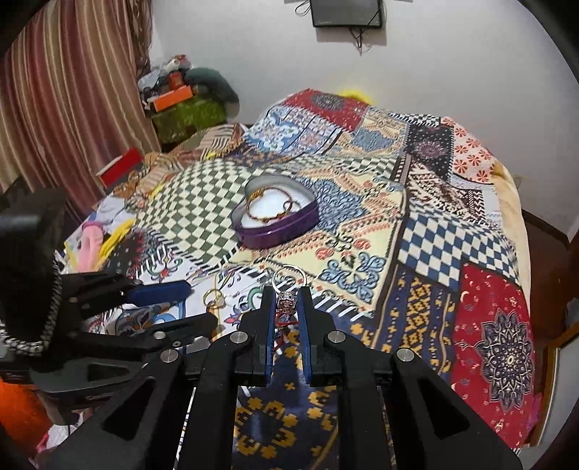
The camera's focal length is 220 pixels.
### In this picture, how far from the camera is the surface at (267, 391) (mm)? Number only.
121

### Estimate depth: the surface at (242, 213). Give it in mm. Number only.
271

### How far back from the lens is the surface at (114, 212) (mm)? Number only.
679

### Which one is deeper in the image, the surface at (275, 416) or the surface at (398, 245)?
surface at (398, 245)

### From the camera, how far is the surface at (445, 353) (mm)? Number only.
135

